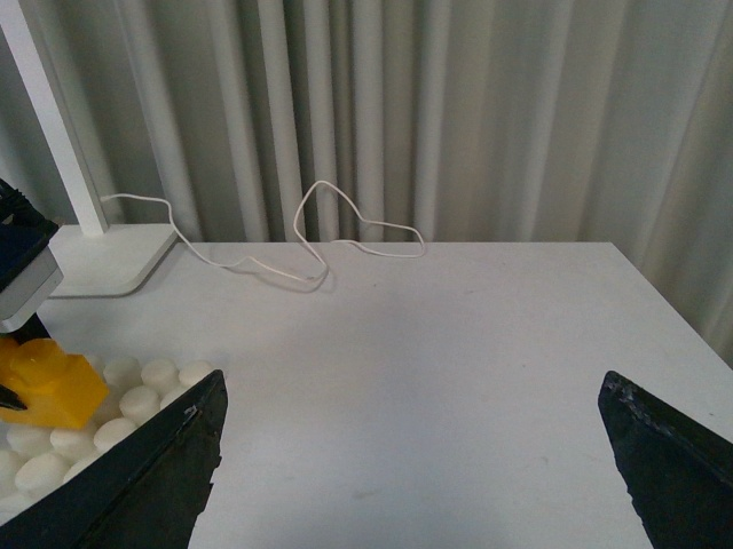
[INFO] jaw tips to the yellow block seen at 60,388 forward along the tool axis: 4.9 inches
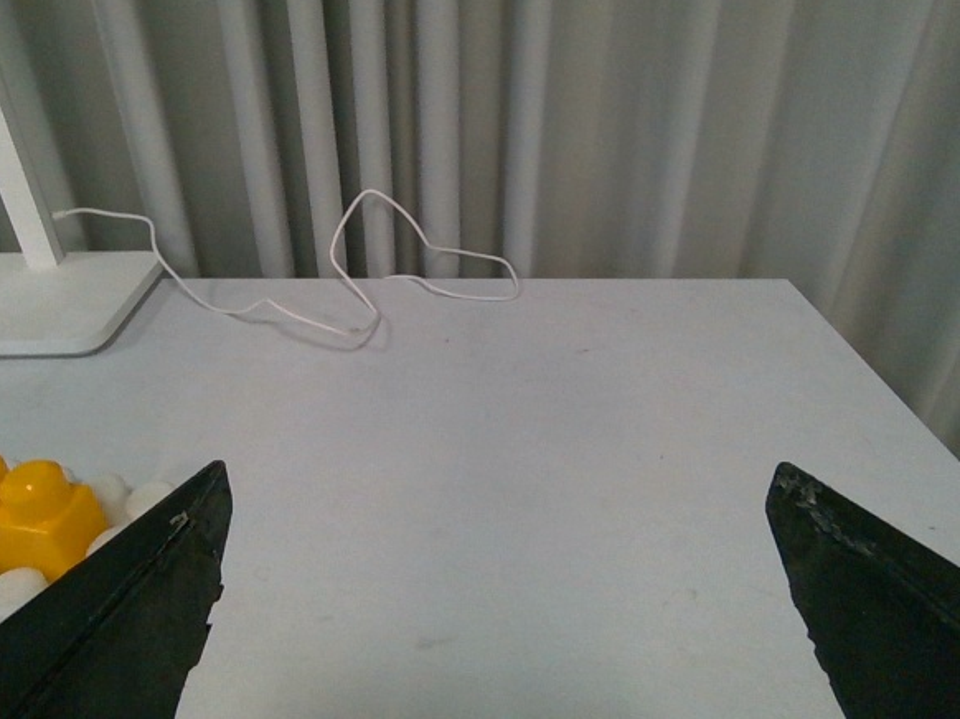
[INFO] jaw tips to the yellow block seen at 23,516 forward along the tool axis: 4.9 inches
